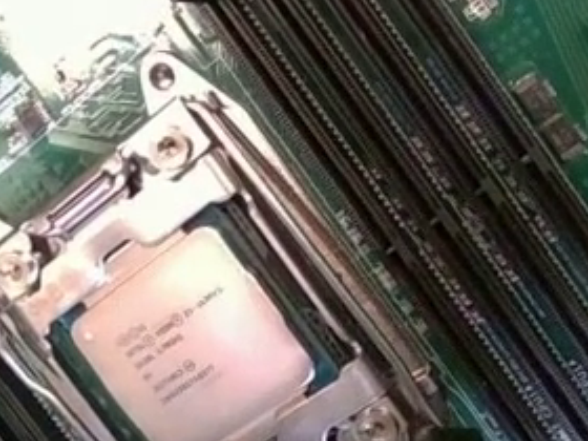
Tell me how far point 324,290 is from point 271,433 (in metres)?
0.033

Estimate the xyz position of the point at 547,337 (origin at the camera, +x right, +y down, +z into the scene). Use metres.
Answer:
(0.048, 0.022, 0.154)

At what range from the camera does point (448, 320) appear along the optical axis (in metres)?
0.159

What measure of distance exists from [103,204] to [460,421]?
85mm

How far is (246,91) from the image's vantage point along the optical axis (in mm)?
164

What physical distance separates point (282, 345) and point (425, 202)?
41mm

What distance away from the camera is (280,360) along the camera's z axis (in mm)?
167

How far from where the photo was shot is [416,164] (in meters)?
0.154

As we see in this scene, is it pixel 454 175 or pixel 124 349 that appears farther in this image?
pixel 124 349

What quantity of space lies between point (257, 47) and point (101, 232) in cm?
5.0

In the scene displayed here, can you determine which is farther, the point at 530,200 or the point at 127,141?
the point at 127,141

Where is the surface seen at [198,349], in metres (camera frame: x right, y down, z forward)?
(-0.019, 0.026, 0.171)

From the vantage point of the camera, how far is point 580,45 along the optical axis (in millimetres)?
145

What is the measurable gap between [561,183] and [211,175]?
0.219ft

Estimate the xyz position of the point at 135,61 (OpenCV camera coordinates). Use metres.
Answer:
(-0.032, -0.032, 0.170)

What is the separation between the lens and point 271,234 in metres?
0.164

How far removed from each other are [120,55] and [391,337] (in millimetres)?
79

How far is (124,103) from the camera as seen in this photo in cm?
17.3

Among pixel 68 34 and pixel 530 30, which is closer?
pixel 530 30

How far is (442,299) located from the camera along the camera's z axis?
158 millimetres

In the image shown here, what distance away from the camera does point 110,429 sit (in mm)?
186
